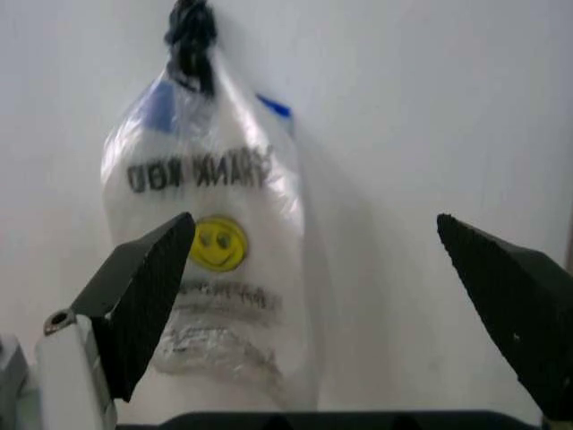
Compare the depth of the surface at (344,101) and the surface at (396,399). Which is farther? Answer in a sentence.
I think the surface at (396,399).
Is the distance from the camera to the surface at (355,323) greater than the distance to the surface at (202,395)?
no
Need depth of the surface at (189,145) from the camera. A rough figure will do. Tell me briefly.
Estimated at 411 mm.
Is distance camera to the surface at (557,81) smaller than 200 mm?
no
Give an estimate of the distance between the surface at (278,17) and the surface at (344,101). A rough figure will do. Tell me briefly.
Roughly 122 mm.
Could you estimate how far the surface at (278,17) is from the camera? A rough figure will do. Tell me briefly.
About 388 mm from the camera.
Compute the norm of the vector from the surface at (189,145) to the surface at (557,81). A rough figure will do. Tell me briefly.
Best guess: 490 mm.
